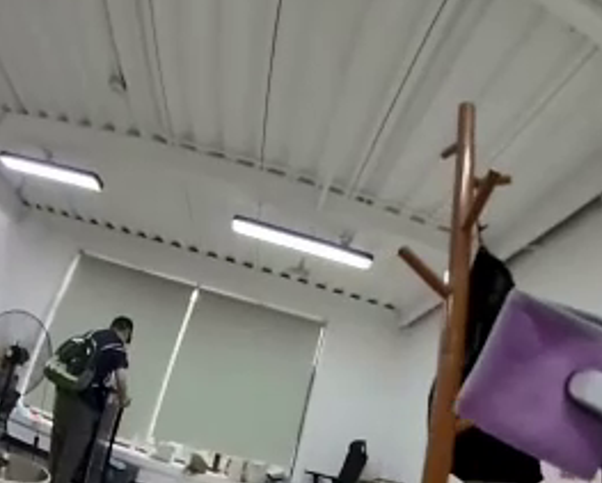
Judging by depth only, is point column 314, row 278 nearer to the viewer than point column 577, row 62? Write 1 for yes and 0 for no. 0
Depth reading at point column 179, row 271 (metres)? Maybe 4.36 m.
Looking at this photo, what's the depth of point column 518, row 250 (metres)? I'd estimate 2.31 m.
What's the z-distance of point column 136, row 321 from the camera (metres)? Estimated at 4.04 m.
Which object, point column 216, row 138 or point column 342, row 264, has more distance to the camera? Point column 342, row 264 is deeper.
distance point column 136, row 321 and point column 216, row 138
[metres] The distance is about 2.60 m.
